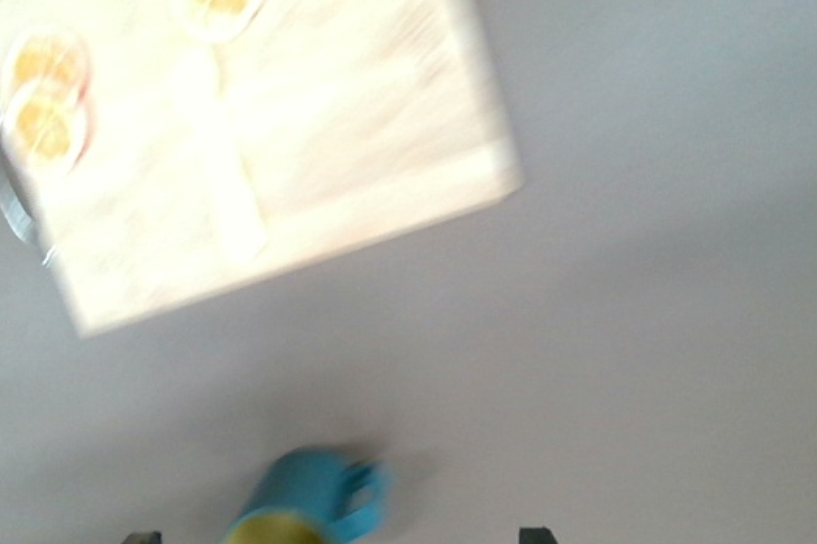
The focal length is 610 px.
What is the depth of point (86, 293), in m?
0.442
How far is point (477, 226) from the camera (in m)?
0.416
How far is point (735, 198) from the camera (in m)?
0.398
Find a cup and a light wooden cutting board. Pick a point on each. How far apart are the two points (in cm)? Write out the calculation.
Cup: at (317, 502), depth: about 38.8 cm
Light wooden cutting board: at (348, 120), depth: about 39.2 cm
Gap in the image plane: about 24.8 cm
Depth gap = 39.2 - 38.8 = 0.4 cm
Distance = sqrt(gap in the image plane^2 + depth gap^2) = sqrt(24.8^2 + 0.4^2) = 24.8 cm
